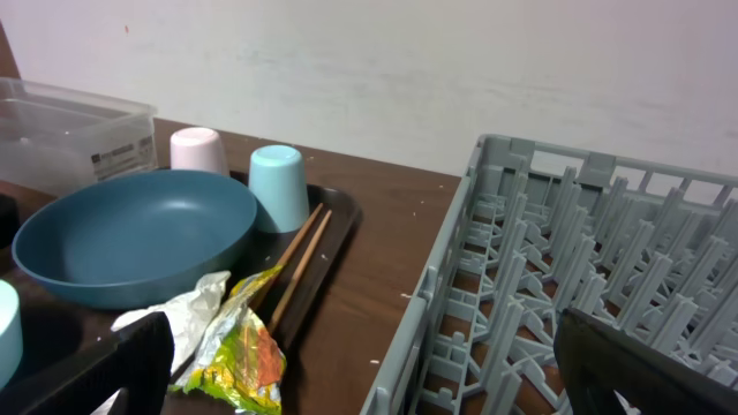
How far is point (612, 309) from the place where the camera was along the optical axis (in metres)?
0.36

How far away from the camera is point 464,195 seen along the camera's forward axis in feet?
1.09

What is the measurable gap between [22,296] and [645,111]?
2.366 ft

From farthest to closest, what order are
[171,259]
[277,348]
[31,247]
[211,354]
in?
[171,259], [31,247], [277,348], [211,354]

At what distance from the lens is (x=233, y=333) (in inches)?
9.68

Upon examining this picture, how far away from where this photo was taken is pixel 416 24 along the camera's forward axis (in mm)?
538

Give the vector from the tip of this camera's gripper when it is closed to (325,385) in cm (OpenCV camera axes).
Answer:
(-2.9, 9.6, 17.7)

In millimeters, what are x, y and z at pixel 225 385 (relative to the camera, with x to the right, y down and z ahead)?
(-82, 105, 217)

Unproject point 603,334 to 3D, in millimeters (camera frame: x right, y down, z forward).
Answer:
(51, 27, 79)

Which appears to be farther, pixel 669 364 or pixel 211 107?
pixel 211 107

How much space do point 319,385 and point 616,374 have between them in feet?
0.77

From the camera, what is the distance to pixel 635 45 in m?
0.47

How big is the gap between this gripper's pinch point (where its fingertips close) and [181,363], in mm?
210

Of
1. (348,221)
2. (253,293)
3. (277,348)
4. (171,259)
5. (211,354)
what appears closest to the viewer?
(211,354)

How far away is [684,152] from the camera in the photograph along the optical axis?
50.0cm

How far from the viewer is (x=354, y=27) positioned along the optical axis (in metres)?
0.57

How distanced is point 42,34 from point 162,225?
2.254 feet

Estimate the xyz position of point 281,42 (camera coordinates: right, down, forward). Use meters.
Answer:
(-0.138, -0.270, 0.615)

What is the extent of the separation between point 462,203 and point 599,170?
249mm

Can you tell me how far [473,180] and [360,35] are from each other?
31.9 cm

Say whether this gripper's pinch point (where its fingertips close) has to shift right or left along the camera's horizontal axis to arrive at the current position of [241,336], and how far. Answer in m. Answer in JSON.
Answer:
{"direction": "left", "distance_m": 0.082}

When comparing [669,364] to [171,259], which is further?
[171,259]

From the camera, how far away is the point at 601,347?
0.08m

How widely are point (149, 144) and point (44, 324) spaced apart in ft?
0.91

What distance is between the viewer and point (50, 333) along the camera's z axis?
289 millimetres

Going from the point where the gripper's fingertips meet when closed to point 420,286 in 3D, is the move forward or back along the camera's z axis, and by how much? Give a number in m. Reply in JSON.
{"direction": "forward", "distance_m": 0.129}
